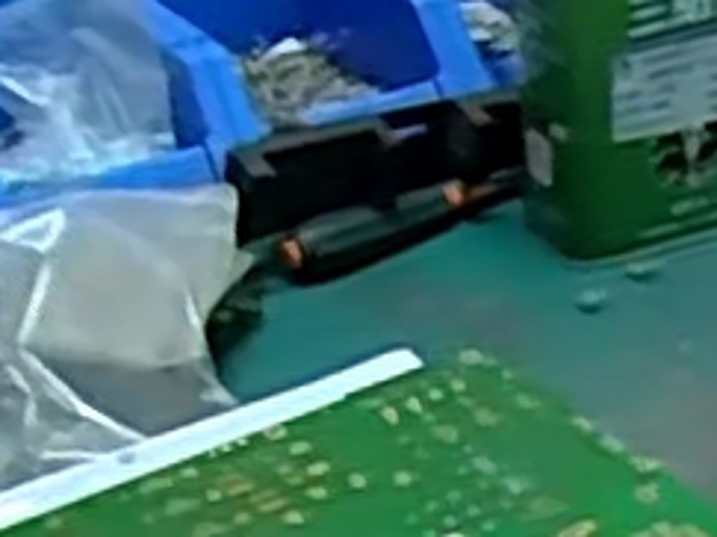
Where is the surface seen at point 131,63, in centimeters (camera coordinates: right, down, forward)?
(-10.6, -9.6, 96.4)

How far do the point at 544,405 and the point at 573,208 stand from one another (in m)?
0.23

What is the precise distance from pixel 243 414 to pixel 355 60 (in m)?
0.38

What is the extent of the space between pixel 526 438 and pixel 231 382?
0.580 feet

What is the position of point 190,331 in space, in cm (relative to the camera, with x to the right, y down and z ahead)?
(-6.4, 2.4, 79.2)

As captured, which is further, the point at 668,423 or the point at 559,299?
the point at 559,299

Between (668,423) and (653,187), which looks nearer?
(668,423)

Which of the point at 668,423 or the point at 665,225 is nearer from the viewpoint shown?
the point at 668,423

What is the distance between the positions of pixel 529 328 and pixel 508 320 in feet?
0.04

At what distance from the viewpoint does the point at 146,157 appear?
3.032 ft

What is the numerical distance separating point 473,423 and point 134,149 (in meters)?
0.32

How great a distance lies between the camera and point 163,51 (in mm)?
928

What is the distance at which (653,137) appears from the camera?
0.88 metres

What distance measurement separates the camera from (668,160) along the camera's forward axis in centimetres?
89.2

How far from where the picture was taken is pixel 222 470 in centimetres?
65.0

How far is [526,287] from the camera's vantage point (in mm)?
877

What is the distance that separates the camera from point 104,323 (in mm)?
796

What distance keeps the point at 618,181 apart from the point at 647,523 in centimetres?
30.1

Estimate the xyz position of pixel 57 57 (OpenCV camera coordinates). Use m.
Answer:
(-0.142, -0.100, 0.976)

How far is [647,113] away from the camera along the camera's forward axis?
2.873 feet

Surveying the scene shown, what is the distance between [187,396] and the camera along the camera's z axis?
2.558 feet
